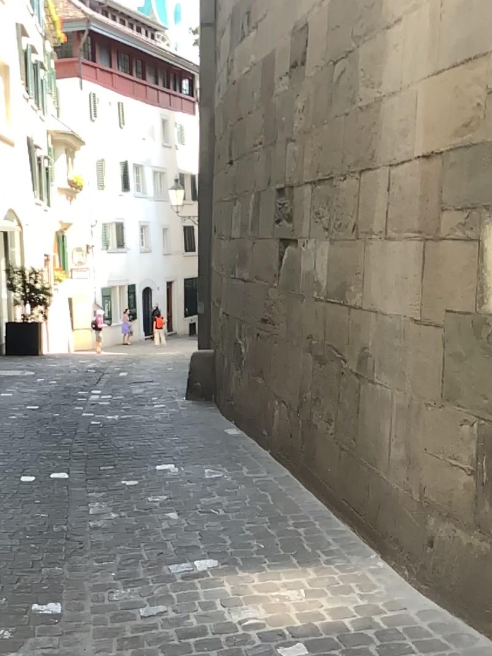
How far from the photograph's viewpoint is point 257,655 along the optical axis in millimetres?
3072

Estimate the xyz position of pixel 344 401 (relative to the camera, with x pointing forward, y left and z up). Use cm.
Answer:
(454, -46, -34)

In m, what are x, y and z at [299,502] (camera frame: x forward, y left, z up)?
(4.87, -0.26, -0.87)

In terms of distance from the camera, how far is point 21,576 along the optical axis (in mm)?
3873

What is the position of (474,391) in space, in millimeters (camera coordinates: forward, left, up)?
(3238, -747, -210)

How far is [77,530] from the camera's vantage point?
4.53m

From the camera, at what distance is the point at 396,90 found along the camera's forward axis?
3914 mm

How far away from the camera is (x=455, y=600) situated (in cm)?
335

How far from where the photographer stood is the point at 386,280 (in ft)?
13.1

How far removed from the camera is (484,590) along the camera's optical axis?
3177mm

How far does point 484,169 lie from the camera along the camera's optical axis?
10.5 ft

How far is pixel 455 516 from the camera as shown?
3.37 m
